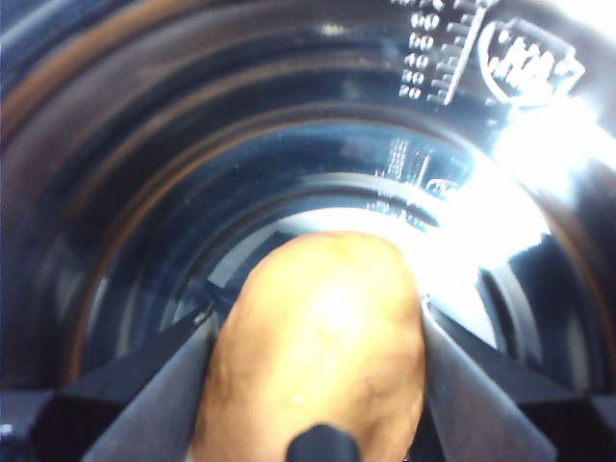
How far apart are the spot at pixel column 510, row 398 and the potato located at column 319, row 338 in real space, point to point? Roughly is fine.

Roughly 41 mm in a straight line.

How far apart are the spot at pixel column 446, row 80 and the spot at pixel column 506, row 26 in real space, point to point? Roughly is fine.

Roughly 24 mm in a straight line.

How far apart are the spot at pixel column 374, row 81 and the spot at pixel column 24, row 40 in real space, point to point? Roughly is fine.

Roughly 93 mm in a straight line.

